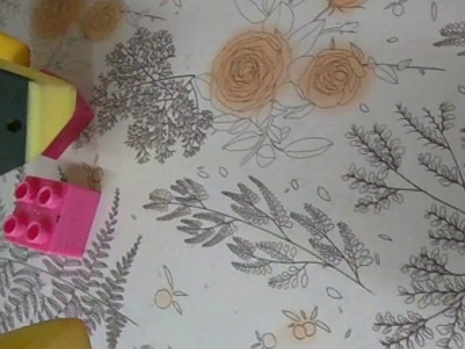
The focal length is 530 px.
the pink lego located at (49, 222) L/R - left
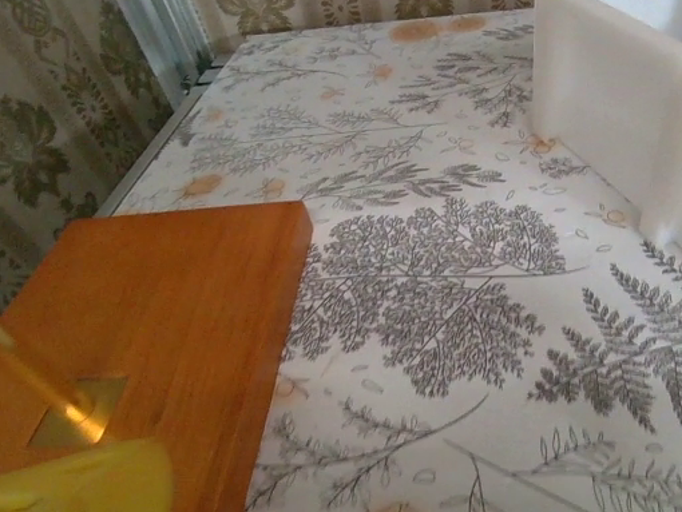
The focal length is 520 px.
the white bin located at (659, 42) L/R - right
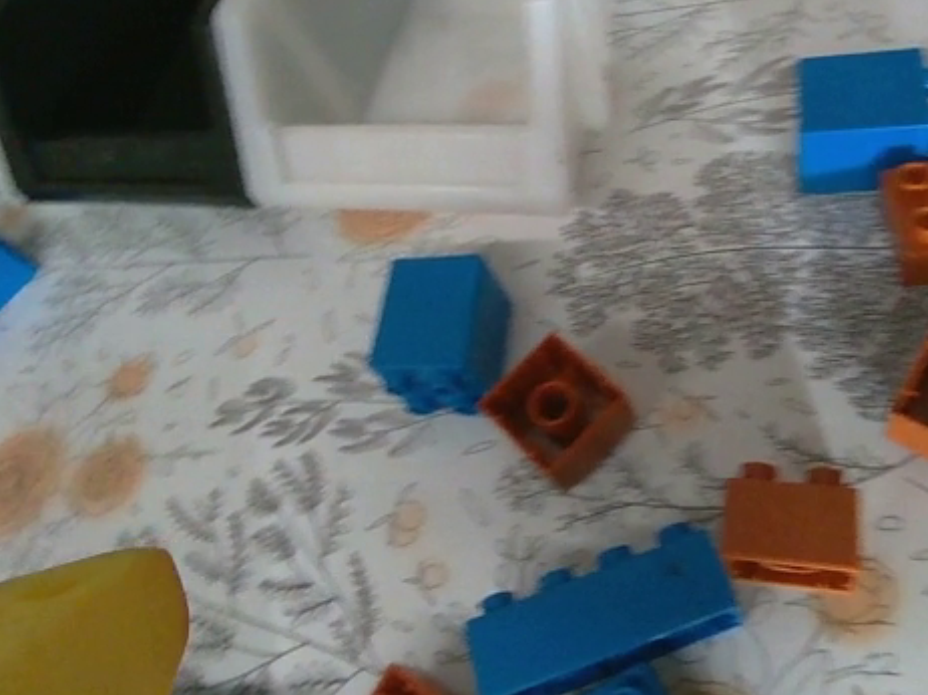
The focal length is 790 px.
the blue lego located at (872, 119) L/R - right
